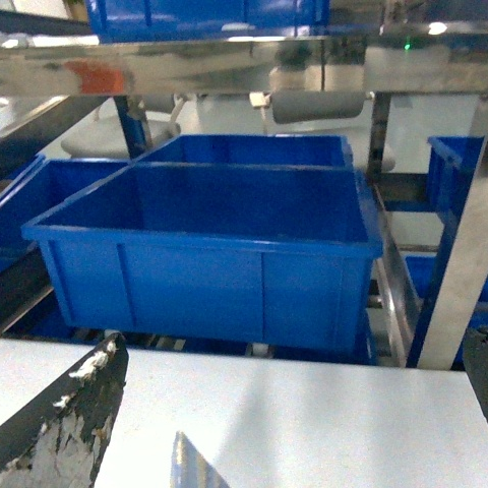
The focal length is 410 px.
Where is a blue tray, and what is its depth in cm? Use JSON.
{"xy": [258, 253], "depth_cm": 49.7}
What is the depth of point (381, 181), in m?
1.10
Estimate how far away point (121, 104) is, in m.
1.05
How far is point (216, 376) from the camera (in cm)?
48.4
